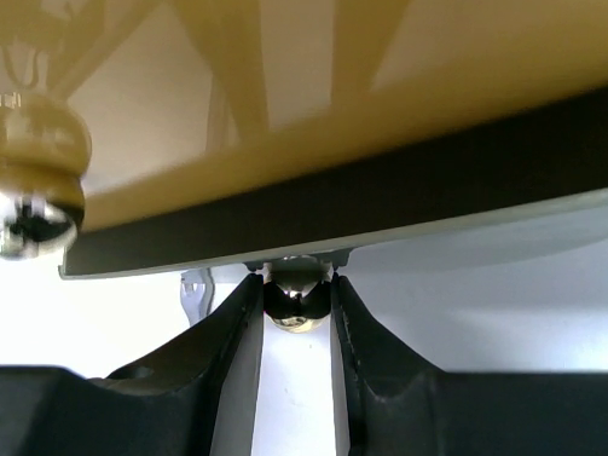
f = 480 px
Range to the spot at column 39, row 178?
9.6 centimeters
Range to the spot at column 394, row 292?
19.0 centimeters
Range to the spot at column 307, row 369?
22.0 centimeters
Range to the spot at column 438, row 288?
17.6 centimeters
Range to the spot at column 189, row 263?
13.1 centimeters
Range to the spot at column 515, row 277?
15.5 centimeters
